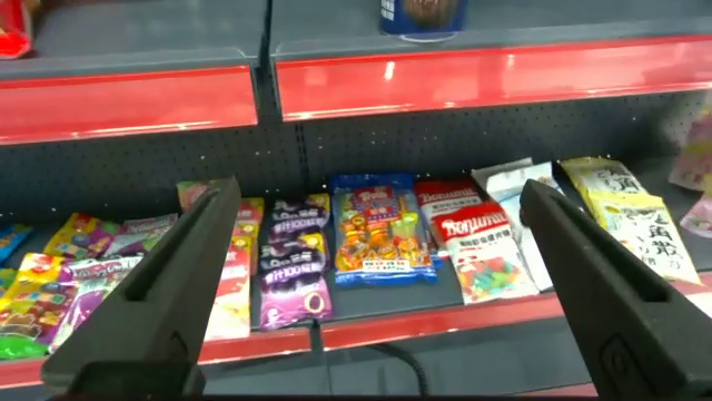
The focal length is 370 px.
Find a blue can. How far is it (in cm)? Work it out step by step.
Position in the image: (421, 20)
Edges: (381, 21), (463, 21)
Size in pixels = 463 - 381 = 82 px
True size: about 5.8 cm
Depth = focal length * true size / size in pixels = 370 * 5.8 / 82 = 26.2 cm
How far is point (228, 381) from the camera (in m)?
0.85
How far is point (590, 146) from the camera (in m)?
0.75
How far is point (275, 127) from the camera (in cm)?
62.0
